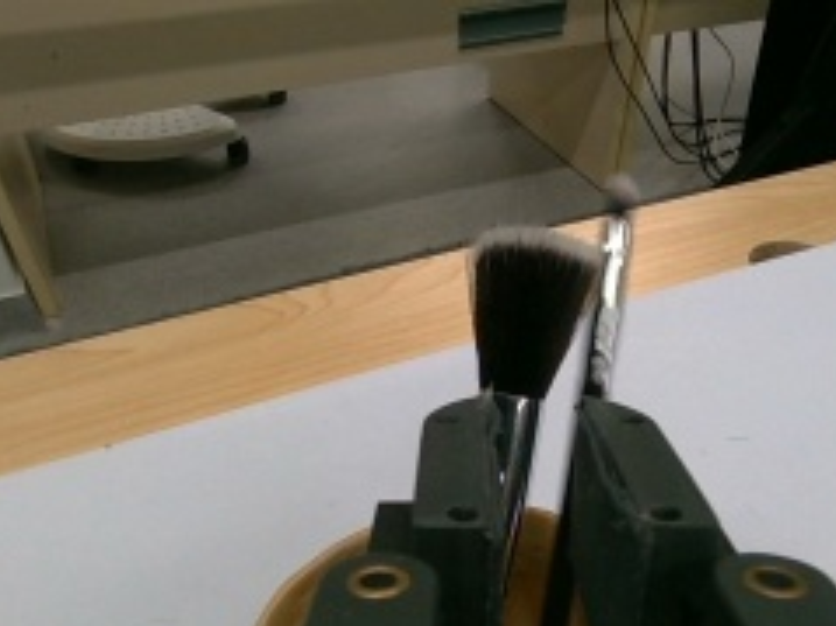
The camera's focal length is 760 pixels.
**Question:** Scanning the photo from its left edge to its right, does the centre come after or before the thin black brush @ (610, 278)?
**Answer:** before

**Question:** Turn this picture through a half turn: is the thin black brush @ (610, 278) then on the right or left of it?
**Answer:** left

